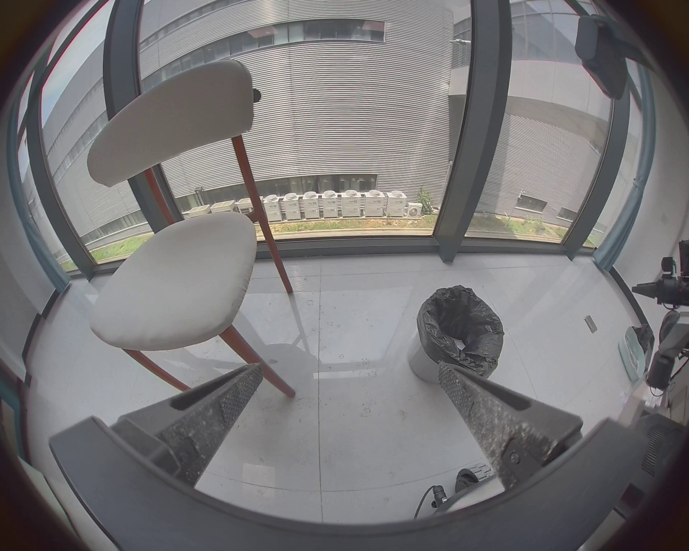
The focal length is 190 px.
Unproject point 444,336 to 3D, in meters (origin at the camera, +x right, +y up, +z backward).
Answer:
(0.225, -0.136, -0.378)

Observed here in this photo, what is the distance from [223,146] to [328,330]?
0.877m

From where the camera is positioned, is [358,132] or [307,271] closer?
[358,132]

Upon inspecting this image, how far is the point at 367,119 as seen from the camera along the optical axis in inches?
23.43

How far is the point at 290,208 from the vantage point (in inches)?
33.35

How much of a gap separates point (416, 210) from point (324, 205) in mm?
468

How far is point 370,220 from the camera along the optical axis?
3.031 ft

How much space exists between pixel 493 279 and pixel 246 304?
1.222m

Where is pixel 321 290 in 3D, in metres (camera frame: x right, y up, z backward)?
(-0.097, -0.063, -0.792)

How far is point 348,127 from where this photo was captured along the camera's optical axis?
24.25 inches

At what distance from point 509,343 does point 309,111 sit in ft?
3.995

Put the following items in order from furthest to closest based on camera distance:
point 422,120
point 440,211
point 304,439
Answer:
1. point 440,211
2. point 422,120
3. point 304,439

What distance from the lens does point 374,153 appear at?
0.696 meters

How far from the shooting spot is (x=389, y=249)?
94.7cm

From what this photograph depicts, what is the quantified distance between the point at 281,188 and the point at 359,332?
702mm

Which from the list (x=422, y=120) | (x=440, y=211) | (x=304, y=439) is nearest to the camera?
(x=304, y=439)

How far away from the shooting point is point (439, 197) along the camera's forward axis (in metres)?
0.836

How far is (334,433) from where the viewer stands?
1.402ft

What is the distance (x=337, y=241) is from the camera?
94.7cm

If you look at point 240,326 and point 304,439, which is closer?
point 304,439

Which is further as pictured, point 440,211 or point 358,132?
point 440,211

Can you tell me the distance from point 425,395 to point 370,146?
0.940 meters

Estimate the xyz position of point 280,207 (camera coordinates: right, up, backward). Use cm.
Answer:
(-30.7, 32.9, -83.9)
